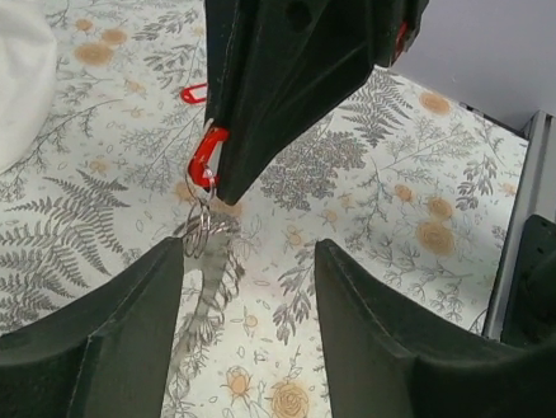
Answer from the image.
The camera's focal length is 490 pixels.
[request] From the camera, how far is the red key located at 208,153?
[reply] approx. 171 mm
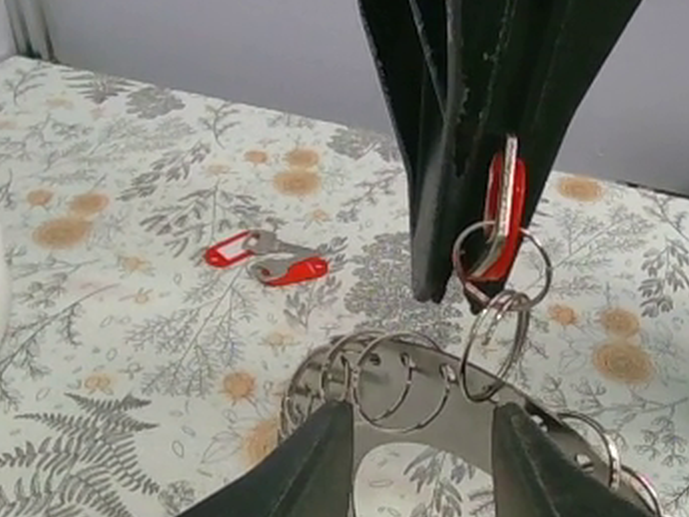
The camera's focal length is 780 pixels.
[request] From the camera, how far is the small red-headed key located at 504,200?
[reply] approx. 138 mm
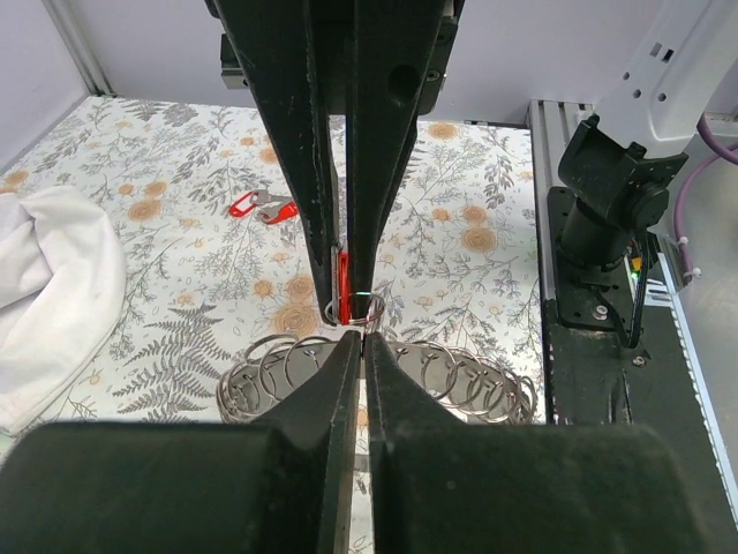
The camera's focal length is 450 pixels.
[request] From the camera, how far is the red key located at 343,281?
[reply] approx. 138 mm
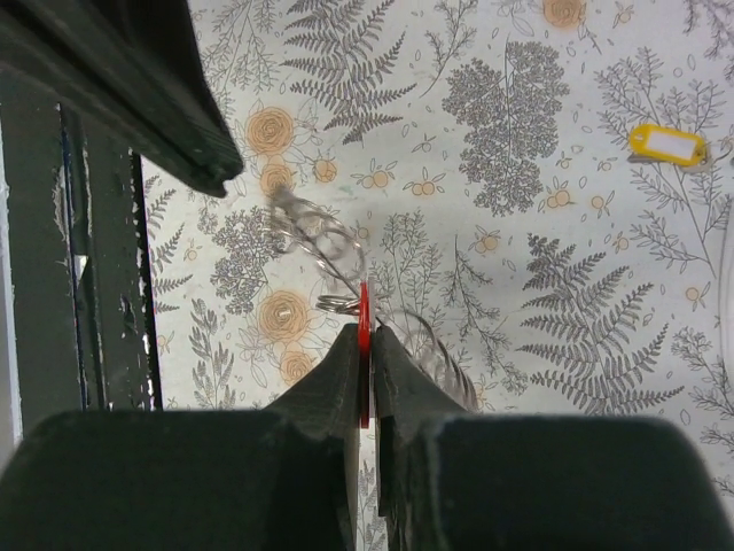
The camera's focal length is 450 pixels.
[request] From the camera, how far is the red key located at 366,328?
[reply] approx. 128 mm
